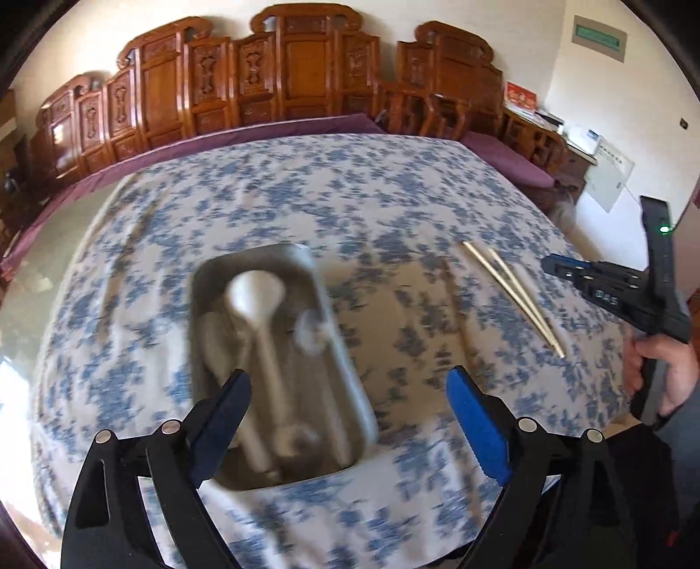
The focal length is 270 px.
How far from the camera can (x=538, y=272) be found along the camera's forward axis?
0.352 metres

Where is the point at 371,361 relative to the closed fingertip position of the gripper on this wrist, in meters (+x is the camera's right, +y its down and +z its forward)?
(0.021, 0.025, 0.118)

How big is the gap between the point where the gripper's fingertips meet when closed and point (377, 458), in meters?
0.118

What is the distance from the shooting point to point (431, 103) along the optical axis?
0.660 meters

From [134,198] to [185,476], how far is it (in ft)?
1.972

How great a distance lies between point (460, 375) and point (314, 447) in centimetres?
14.8

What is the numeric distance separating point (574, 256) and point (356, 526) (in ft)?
1.892

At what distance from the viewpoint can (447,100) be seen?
2.375 feet

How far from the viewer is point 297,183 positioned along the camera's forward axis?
17.15 inches

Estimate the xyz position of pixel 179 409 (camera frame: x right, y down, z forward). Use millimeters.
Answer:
(-157, 103, 197)

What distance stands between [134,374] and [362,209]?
379mm

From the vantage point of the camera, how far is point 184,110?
0.849m

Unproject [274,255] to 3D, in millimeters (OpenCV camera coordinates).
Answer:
(-76, -43, 263)

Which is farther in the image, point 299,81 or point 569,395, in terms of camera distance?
point 299,81

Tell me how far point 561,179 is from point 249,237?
1721 mm

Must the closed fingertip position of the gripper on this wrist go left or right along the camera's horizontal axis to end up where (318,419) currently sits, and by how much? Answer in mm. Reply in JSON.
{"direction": "left", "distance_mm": 26}

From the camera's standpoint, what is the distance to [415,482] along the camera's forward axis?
181 millimetres

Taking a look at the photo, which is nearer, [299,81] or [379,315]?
[379,315]

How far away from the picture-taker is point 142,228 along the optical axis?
347mm

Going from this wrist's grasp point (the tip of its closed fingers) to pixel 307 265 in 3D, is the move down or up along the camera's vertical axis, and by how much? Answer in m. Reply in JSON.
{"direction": "up", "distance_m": 0.067}

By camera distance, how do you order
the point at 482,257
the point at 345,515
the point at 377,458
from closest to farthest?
the point at 345,515 → the point at 377,458 → the point at 482,257

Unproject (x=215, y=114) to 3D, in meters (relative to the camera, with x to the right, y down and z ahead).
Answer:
(-0.625, -0.852, 0.916)

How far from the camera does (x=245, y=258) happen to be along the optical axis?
25.5 centimetres

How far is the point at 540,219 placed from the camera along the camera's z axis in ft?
1.515

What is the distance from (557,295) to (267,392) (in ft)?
1.363

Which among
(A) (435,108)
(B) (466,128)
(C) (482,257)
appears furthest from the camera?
(B) (466,128)

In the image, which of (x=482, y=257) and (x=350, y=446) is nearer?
(x=350, y=446)
